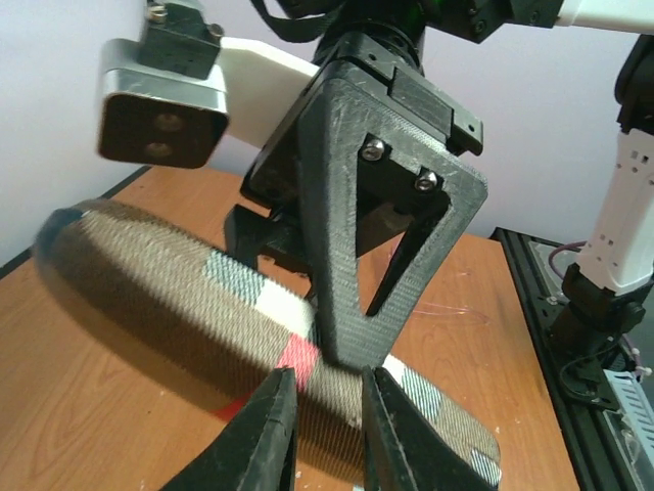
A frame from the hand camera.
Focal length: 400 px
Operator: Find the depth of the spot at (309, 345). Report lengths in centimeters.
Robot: The depth is 10.3 cm.
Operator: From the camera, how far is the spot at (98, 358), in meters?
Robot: That's 0.429 m.
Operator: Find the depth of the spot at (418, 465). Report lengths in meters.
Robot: Maybe 0.055 m.
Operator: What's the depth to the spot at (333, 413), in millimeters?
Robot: It's about 100 mm away.
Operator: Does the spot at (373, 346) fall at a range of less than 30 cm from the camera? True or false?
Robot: True
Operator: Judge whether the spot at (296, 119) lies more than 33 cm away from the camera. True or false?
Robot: False
